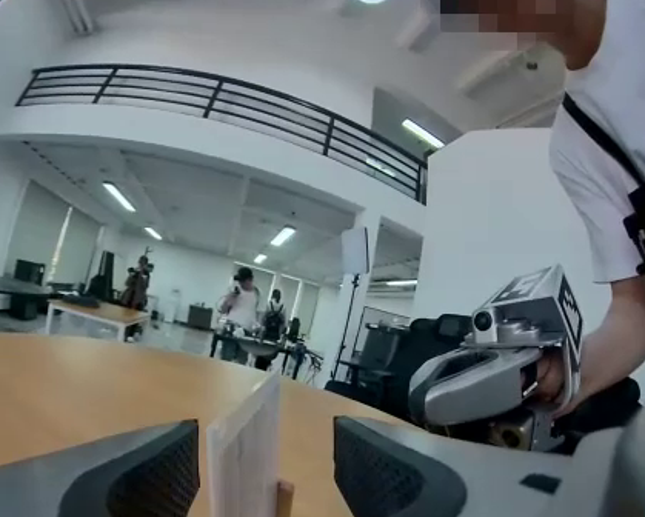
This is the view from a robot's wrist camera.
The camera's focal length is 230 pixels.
The camera sees pixel (284, 271) at a depth of 5.61 m.
The camera sees pixel (205, 294) at a depth of 5.04 m.
Of pixel (459, 174) and pixel (188, 303), the one sitting further away is pixel (188, 303).
Measured from the camera, pixel (120, 240) is 4.47 m away.
The depth of pixel (176, 311) is 4.68 m.
Along the camera's viewing axis, pixel (433, 140) is 5.26 m out.
Pixel (188, 303) and pixel (284, 271) sit about 2.47 m from each other.
